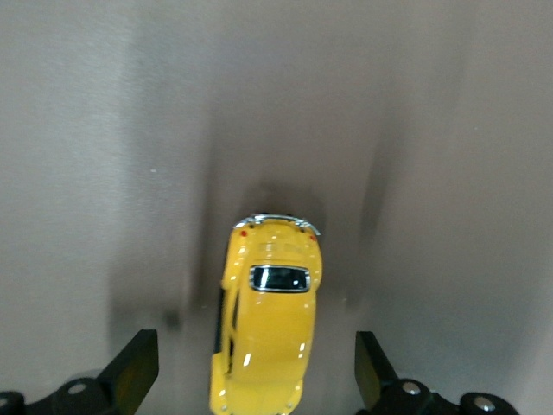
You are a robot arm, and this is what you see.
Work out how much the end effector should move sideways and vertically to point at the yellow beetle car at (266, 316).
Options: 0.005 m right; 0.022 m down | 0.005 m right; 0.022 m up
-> 0.005 m right; 0.022 m up
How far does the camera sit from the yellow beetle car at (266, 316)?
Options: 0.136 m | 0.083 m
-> 0.136 m
